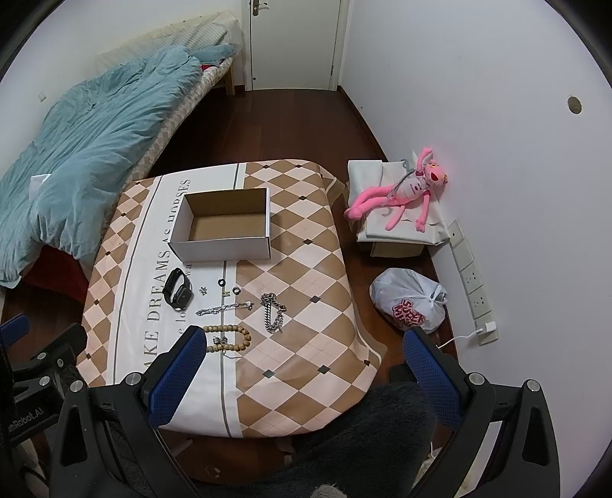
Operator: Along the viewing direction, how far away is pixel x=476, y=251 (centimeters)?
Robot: 61.5 cm
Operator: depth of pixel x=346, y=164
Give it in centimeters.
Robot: 130.7 cm
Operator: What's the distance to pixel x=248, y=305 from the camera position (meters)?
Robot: 0.387 m
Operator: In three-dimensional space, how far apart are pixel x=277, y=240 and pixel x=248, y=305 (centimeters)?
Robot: 14.1 cm
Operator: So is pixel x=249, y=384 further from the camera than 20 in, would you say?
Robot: No
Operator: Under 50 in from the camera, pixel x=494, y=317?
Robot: Yes
